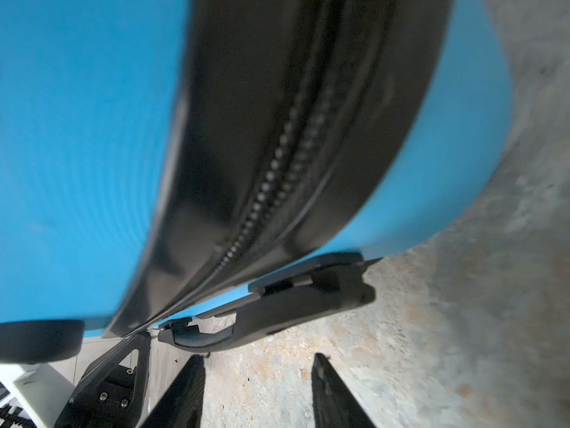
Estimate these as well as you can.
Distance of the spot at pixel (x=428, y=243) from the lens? around 4.7in
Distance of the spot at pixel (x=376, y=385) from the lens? around 5.0in
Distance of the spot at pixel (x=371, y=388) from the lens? around 5.1in
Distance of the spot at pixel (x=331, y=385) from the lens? around 2.9in
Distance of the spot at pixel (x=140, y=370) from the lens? around 9.3in
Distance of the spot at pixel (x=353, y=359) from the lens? around 5.5in
